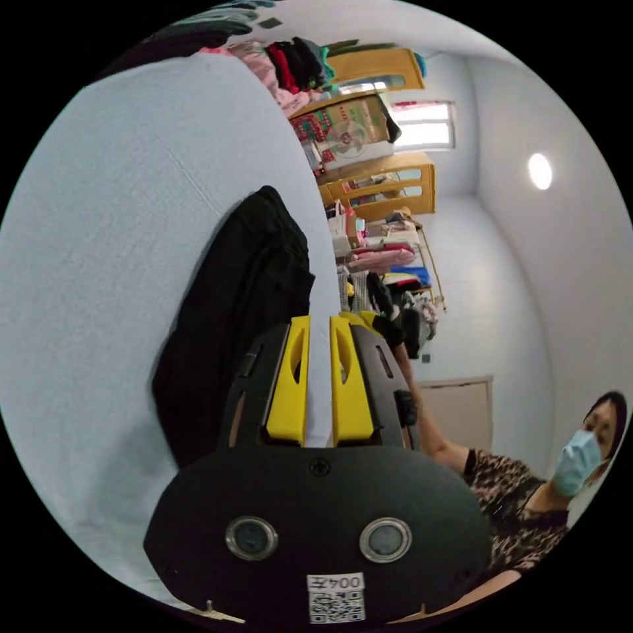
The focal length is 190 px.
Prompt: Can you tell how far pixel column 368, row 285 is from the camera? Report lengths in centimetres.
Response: I'd estimate 154.1 cm.

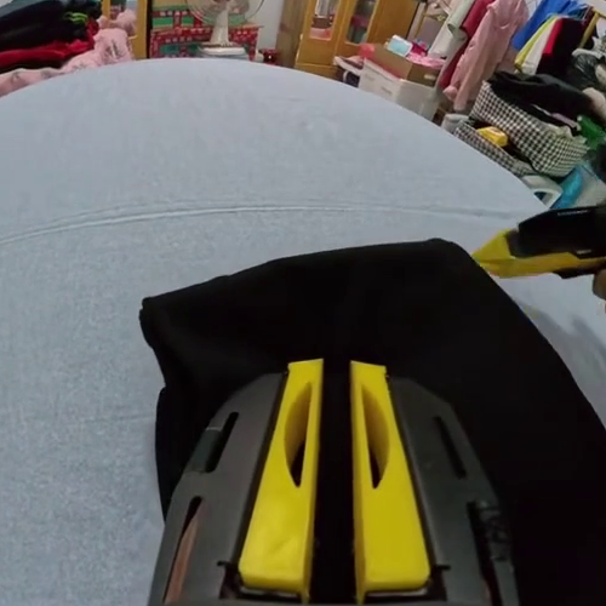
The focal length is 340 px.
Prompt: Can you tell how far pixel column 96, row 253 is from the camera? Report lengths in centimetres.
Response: I'd estimate 23.4 cm.

